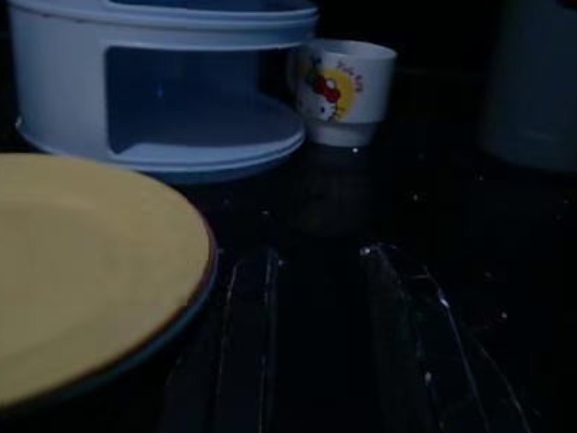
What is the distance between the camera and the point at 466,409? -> 6.8cm
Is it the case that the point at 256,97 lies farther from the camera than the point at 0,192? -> yes
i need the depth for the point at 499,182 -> 46.6cm
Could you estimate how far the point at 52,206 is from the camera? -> 32.5cm
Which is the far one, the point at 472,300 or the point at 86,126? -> the point at 86,126
